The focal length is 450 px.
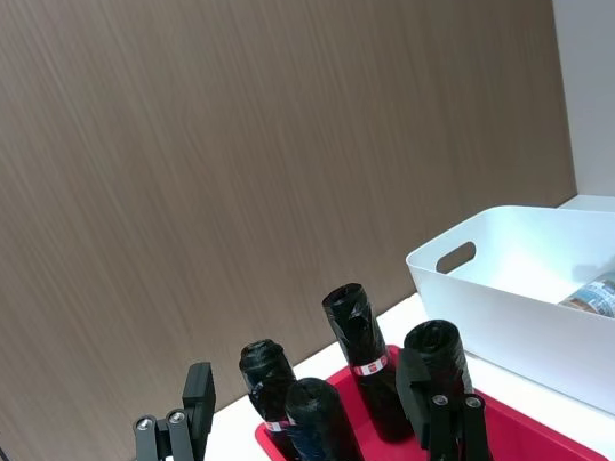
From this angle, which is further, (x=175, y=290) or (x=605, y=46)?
(x=605, y=46)

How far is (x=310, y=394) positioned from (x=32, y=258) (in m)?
0.345

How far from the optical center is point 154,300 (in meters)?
0.534

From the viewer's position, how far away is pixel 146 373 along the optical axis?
0.540m

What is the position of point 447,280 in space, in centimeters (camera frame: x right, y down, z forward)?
(15.7, 5.6, 51.4)

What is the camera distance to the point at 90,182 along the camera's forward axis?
1.587 feet

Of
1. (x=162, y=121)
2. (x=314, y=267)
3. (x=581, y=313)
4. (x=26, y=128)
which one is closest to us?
(x=581, y=313)

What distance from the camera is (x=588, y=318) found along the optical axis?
0.380 m

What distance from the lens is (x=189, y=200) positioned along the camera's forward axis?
0.537 metres

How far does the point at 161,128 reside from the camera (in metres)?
0.511

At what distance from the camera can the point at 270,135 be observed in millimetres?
576

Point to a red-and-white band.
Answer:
(373, 370)

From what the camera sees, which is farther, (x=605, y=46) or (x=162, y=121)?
(x=605, y=46)

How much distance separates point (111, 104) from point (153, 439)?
42.5cm

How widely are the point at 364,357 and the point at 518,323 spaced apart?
0.160 meters

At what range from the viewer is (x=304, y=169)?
60.6cm

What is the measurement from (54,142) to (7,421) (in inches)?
12.12

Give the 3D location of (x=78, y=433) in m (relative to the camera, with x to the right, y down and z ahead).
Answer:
(-0.266, 0.236, 0.510)
